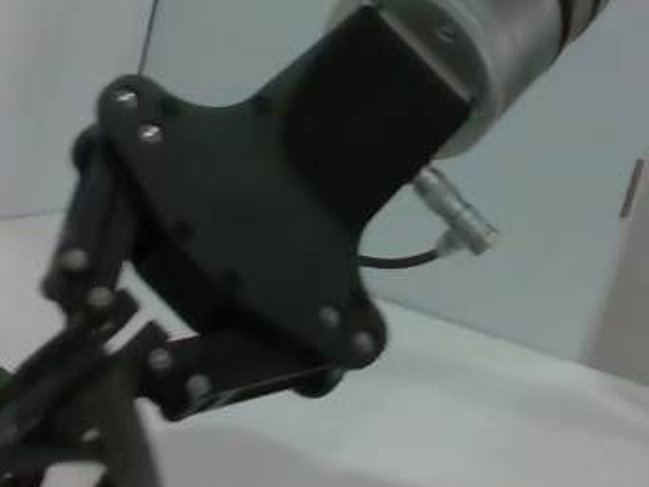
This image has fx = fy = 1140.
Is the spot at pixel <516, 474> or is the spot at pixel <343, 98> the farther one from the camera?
The spot at pixel <516, 474>
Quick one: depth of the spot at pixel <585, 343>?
Approximately 82.6 cm
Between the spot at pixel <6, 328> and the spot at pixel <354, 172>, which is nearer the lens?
The spot at pixel <354, 172>
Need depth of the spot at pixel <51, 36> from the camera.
Approximately 77.9 cm
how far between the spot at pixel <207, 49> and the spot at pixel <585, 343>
Approximately 36.3 cm
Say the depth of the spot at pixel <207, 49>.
Approximately 89.4 cm
